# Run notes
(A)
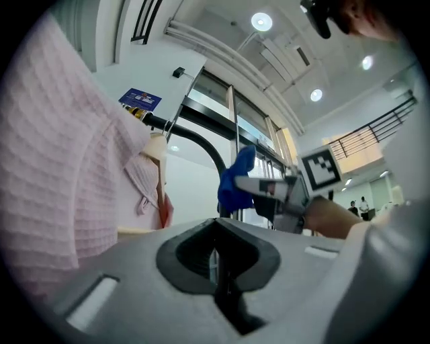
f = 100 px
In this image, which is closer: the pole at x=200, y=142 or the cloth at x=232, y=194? the cloth
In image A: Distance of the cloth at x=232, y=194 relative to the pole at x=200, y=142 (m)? 0.141 metres
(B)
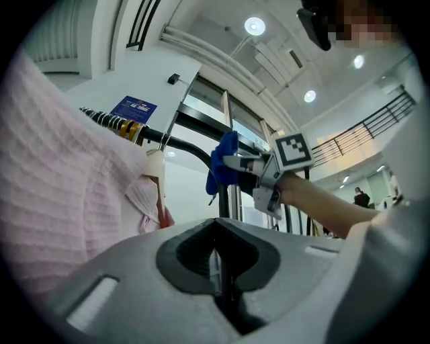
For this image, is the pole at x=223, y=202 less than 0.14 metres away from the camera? no
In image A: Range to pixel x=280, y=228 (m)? 0.138 metres
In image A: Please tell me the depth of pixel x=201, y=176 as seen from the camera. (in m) 1.100 metres
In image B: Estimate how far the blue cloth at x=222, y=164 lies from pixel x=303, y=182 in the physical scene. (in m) 0.171 metres
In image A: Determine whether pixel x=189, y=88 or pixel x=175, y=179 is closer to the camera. pixel x=175, y=179
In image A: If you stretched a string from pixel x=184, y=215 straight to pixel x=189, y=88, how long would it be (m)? 1.563 metres
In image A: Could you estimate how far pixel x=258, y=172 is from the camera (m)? 1.709 metres
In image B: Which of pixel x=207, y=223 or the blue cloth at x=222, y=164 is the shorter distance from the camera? pixel x=207, y=223
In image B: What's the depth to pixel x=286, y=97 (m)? 2.554 metres
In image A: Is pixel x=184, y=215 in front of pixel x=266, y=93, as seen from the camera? yes
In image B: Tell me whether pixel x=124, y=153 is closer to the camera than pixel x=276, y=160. yes
